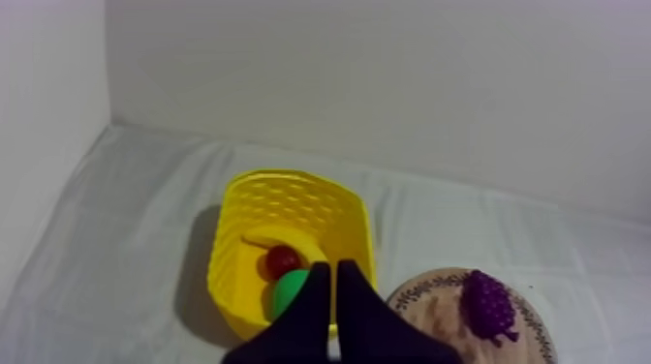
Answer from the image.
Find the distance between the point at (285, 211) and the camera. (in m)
0.563
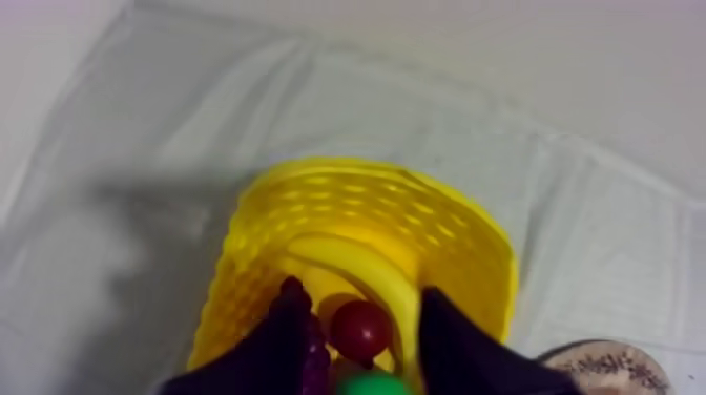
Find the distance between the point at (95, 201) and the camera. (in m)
0.365
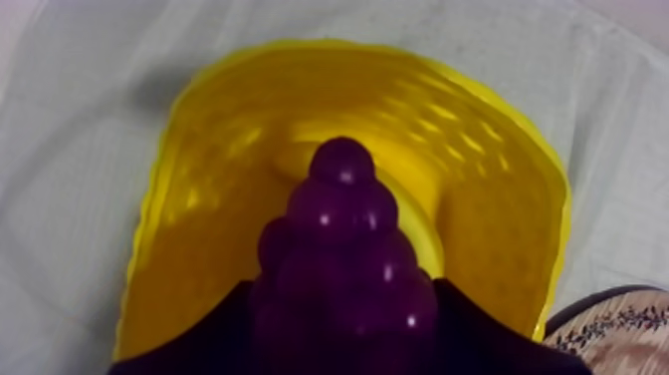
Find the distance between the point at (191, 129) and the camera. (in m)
0.197
